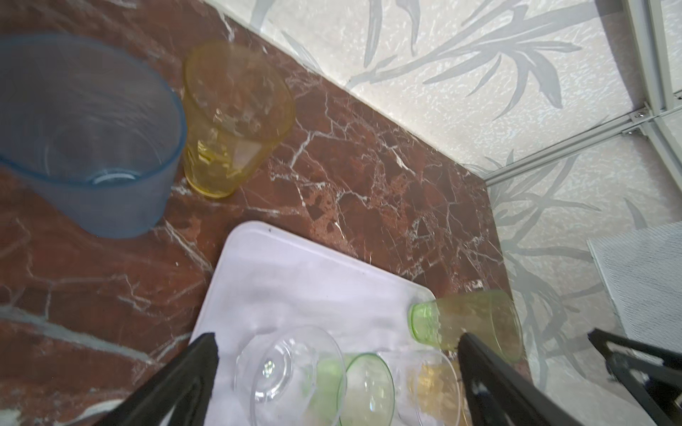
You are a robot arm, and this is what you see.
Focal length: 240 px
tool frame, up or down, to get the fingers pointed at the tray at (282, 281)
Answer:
down
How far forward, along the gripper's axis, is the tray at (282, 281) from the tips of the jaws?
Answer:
16.6 centimetres
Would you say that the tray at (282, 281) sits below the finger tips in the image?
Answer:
no
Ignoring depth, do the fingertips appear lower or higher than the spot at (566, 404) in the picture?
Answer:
higher
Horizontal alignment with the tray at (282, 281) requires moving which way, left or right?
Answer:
left
